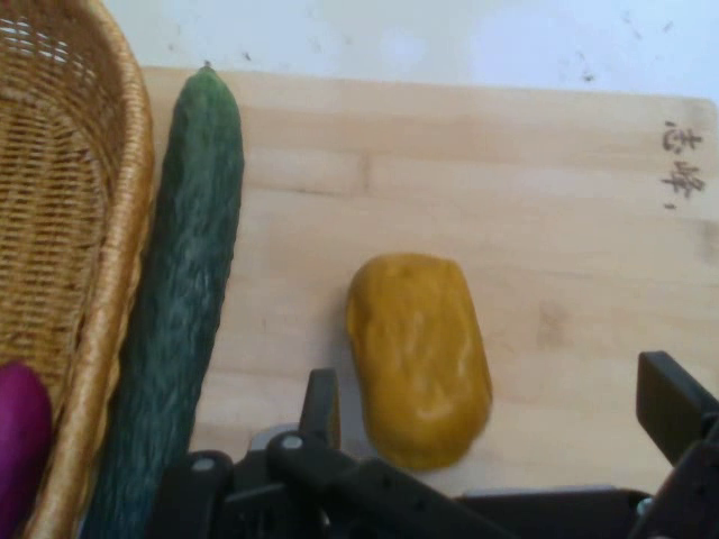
Operator: How big is the yellow-orange vegetable near column 417, row 355 along its longest side? (in millimeters)
Robot: 93 millimeters
Operator: Determine the physical width of the yellow-orange vegetable near column 417, row 355. (in millimeters)
Robot: 53 millimeters
Operator: distance from camera to the cucumber near column 178, row 325? (in millimeters)
Robot: 290 millimeters
